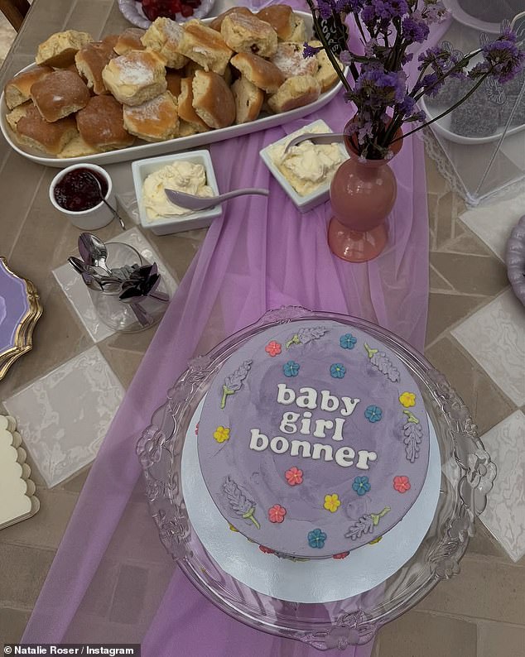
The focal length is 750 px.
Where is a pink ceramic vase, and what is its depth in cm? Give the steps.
Pixel: (361, 205)
Edge pixels: (351, 261), (399, 131)
Span in the image = sqrt((399 - 351)**2 + (261 - 131)**2) = 139 px
Real span ~ 14.5 cm
Depth = focal length * real span / span in the image = 750 * 14.5 / 139 = 78.2 cm
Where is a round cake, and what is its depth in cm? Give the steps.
Pixel: (312, 439)
Edge pixels: (307, 320), (319, 557)
Span in the image = sqrt((319 - 307)**2 + (557 - 320)**2) = 237 px
Real span ~ 20.7 cm
Depth = focal length * real span / span in the image = 750 * 20.7 / 237 = 65.5 cm
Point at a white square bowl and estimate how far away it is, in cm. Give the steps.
Pixel: (286, 185)
Edge pixels: (296, 130), (305, 211)
Span in the image = sqrt((305 - 296)**2 + (211 - 130)**2) = 81 px
Real span ~ 9.2 cm
Depth = focal length * real span / span in the image = 750 * 9.2 / 81 = 85.2 cm
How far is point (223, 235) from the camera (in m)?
0.868
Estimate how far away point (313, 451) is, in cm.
64.9
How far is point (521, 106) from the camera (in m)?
0.816
